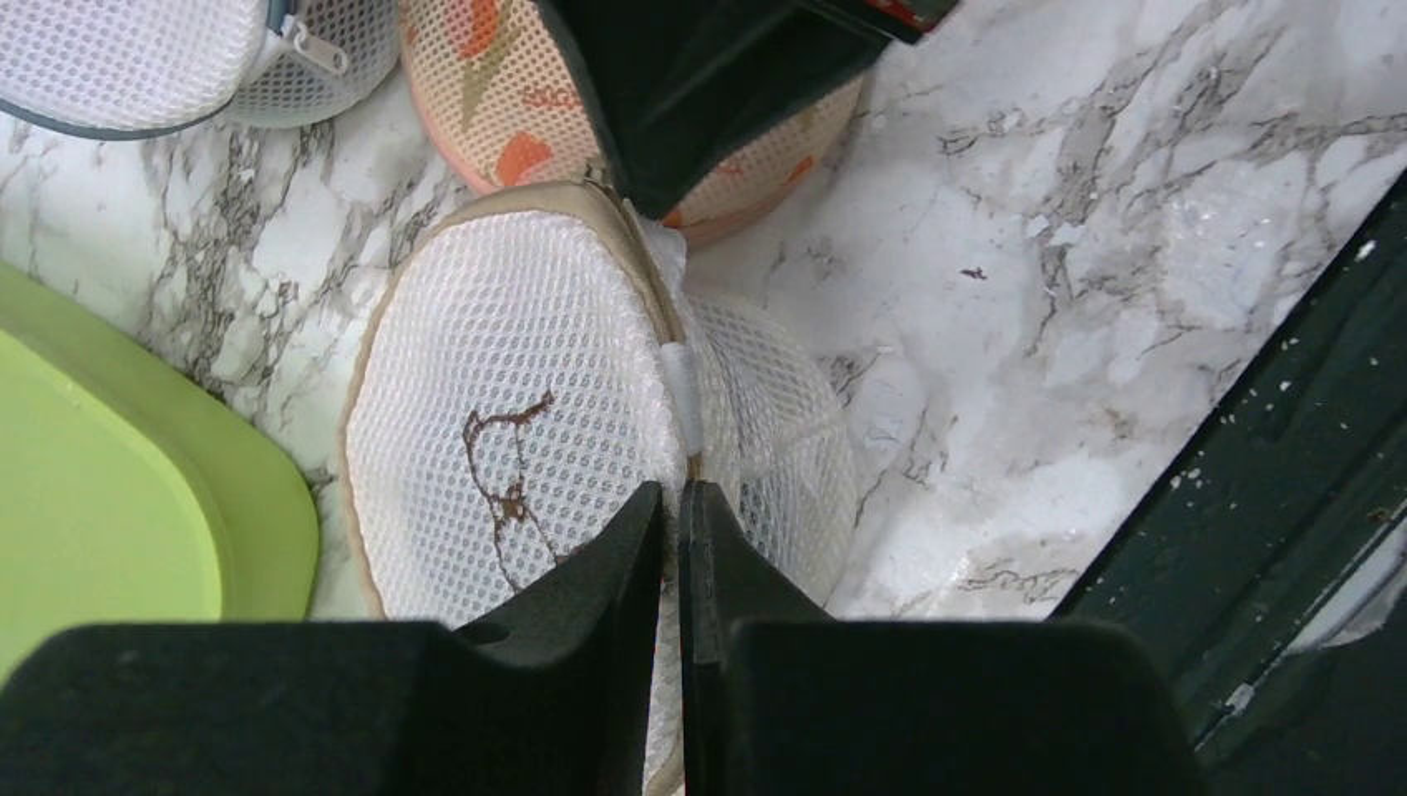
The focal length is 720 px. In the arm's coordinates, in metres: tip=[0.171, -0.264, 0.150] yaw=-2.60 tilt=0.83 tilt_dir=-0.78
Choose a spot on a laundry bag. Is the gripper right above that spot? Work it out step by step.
Laundry bag: at (564, 380)
Where the gripper would land: (779, 426)
Offset right in the image ≈ -0.033 m
Offset up in the image ≈ 0.022 m
Image right, in the arm's axes = (cos(yaw), sin(yaw)) = (cos(-2.60), sin(-2.60)) = (-0.857, -0.516)
Image up, in the arm's axes = (-sin(yaw), cos(yaw)) = (0.516, -0.857)
Move = offset right · image right + offset up · image up = -0.033 · (-0.857, -0.516) + 0.022 · (0.516, -0.857) = (0.040, -0.002) m
New position = tip + move = (0.171, -0.264) + (0.040, -0.002) = (0.211, -0.266) m
Length of the move = √(0.040² + (-0.002)²) = 0.040 m
Lined up (within 0.02 m)? 0.040 ≥ 0.02, so no
